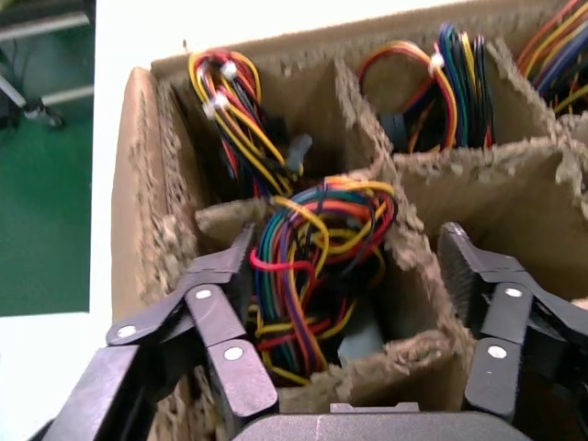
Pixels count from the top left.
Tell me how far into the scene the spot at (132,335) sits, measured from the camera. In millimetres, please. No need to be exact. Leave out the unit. 96
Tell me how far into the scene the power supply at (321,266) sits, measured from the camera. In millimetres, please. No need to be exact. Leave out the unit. 177
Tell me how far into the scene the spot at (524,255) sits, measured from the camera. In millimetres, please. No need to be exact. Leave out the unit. 223
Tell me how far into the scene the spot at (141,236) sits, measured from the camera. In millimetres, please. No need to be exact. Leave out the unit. 147
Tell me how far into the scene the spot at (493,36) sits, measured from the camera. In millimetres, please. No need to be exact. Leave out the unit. 228
